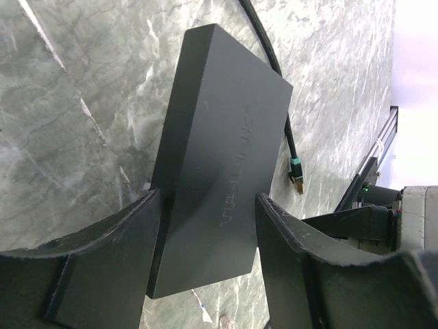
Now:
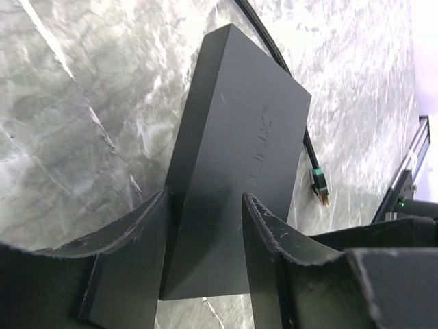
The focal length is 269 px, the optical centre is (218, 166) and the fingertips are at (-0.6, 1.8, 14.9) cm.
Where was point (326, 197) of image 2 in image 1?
[301, 185]
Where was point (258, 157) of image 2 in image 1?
[240, 157]
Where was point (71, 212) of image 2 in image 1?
[61, 204]
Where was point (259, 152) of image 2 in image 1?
[241, 152]
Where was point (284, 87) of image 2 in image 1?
[267, 85]
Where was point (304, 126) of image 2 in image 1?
[285, 118]
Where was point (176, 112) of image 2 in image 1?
[166, 103]
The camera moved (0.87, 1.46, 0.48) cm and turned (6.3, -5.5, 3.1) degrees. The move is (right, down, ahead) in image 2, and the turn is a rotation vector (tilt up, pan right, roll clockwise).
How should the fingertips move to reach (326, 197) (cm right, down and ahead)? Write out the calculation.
Same point in image 1: (301, 185)
Lens distortion: small
With the camera's turn undone = (301, 185) rotated by (-6.3, 5.5, -3.1) degrees = (333, 211)
Shift in y = 211 − 197 = 14 px
Pixels from centre = 211 − 166 = 45 px
Depth = (focal length × move down − pixels from centre × move ahead) ÷ shift = (269 × 1.46 − 45 × 0.48) ÷ 14 = (392.74 − 21.6) ÷ 14 = 371.14 ÷ 14 = 26.5 cm
Right of the camera ≈ 10.8 cm
Down from the camera ≈ 3.1 cm
From the fingertips = (right, down, depth) − fingertips = (10.8, 3.1, 26.5) − (-0.6, 1.8, 14.9) = (11.4, 1.3, 11.6) cm
Would closing now pinch that exact spot? no
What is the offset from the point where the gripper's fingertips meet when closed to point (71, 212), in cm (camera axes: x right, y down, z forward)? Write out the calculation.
Same point in image 1: (61, 204)
Lens distortion: small
With the camera's turn undone = (61, 204) rotated by (-6.3, 5.5, -3.1) degrees = (94, 240)
Shift in y = 240 − 212 = 28 px
Pixels from centre = 240 − 166 = 74 px
Depth = (focal length × move down − pixels from centre × move ahead) ÷ shift = (269 × 1.46 − 74 × 0.48) ÷ 28 = (392.74 − 35.52) ÷ 28 = 357.22 ÷ 28 = 12.8 cm
Right of the camera = (x − centre x) × depth ÷ focal length = (71 − 218) × 12.8 ÷ 269 = -7.0 cm
Down from the camera = (y − centre y) × depth ÷ focal length = (212 − 166) × 12.8 ÷ 269 = 2.2 cm
From the fingertips = (right, down, depth) − fingertips = (-7.0, 2.2, 12.8) − (-0.6, 1.8, 14.9) = (-6.4, 0.4, -2.1) cm
Would closing now pinch that exact spot? no
